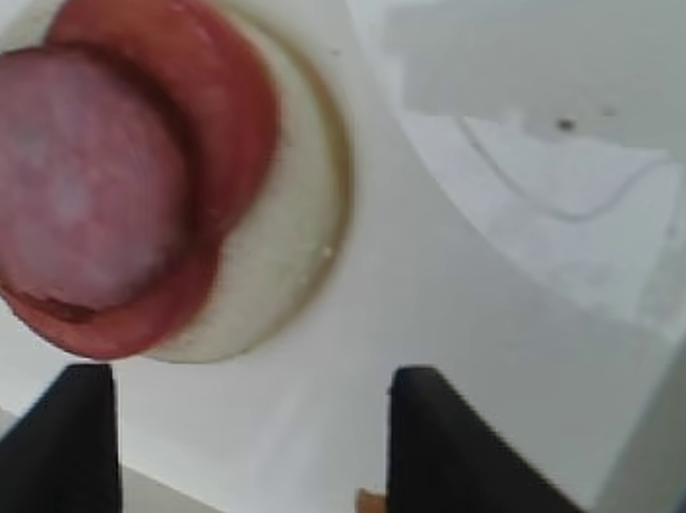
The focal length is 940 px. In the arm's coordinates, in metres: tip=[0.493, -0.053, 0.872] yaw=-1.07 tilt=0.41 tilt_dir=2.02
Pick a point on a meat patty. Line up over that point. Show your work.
Meat patty: at (80, 177)
Spot straight below the gripper: (433, 189)
Offset right in the picture: about -0.062 m
Offset up in the picture: about 0.007 m
Picture right, in the arm's axes = (cos(yaw), sin(yaw)) = (cos(-1.07), sin(-1.07)) = (0.480, -0.877)
Picture up, in the arm's axes = (-sin(yaw), cos(yaw)) = (0.877, 0.480)
Move = offset right * picture right + offset up * picture up = -0.062 * (0.480, -0.877) + 0.007 * (0.877, 0.480) = (-0.024, 0.058) m
Goal = tip + move = (0.493, -0.053) + (-0.024, 0.058) = (0.469, 0.005) m
Distance to move = sqrt((-0.024)^2 + 0.058^2) = 0.063 m
Lined up before the move (within 0.02 m)? 0.063 >= 0.02, so no
